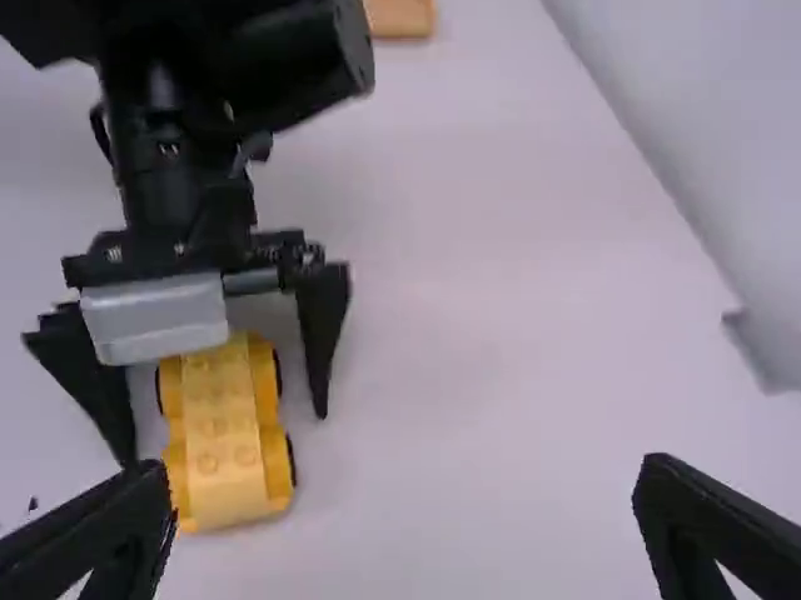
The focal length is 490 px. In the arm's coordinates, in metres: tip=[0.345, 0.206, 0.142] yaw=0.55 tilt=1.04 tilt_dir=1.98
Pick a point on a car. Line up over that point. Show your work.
Car: at (220, 439)
Where the gripper would land: (324, 567)
Offset right in the image: about -0.055 m
Offset up in the image: about 0.049 m
Image right, in the arm's axes = (cos(yaw), sin(yaw)) = (cos(0.55), sin(0.55)) = (0.853, 0.523)
Image up, in the arm's axes = (-sin(yaw), cos(yaw)) = (-0.523, 0.853)
Move = offset right * image right + offset up * image up = -0.055 * (0.853, 0.523) + 0.049 * (-0.523, 0.853) = (-0.073, 0.013) m
Target = tip + move = (0.345, 0.206) + (-0.073, 0.013) = (0.272, 0.219) m
Distance to move = sqrt((-0.073)^2 + 0.013^2) = 0.074 m
Lined up before the move (within 0.02 m)? 0.074 >= 0.02, so no
